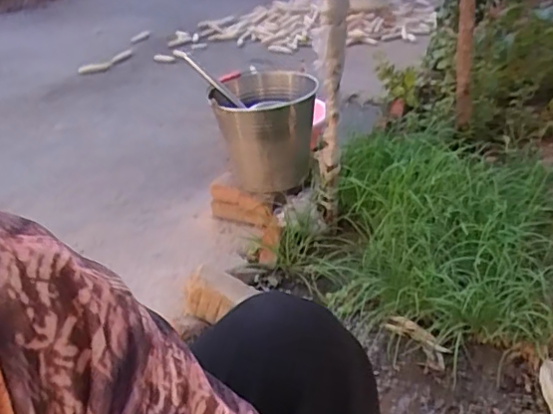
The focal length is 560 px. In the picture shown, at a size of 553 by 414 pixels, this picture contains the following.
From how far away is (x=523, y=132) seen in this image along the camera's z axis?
188.5 cm

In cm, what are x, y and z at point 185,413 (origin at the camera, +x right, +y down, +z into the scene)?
(-4.0, 9.0, 24.6)

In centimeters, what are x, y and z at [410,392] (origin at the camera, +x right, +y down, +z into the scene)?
(26.8, 37.3, 112.9)

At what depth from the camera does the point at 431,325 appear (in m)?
1.209

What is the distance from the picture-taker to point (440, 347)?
46.77 inches

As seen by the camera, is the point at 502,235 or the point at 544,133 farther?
the point at 544,133

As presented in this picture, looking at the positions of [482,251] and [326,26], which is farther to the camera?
[326,26]

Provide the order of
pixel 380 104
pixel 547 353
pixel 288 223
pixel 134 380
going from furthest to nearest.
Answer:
pixel 380 104 > pixel 288 223 > pixel 547 353 > pixel 134 380

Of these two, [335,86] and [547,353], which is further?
[335,86]

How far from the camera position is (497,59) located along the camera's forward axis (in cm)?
191.2

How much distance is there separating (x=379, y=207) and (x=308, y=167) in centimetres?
22.7

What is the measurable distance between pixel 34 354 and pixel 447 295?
106.2 cm

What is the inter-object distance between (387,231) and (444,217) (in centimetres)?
14.4

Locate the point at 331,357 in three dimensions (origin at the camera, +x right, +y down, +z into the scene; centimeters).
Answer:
(4.2, 11.7, 43.6)

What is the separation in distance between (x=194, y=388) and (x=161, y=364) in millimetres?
21

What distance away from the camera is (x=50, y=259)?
0.735 ft

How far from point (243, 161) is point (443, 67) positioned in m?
1.111

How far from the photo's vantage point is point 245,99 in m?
1.758

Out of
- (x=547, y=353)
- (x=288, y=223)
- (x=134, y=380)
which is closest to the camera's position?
(x=134, y=380)

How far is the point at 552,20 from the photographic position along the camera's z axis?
1.748 meters

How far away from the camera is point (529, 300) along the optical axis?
112.8 centimetres

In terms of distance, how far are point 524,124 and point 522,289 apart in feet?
3.071

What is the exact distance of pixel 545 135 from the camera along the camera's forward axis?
186.9 cm
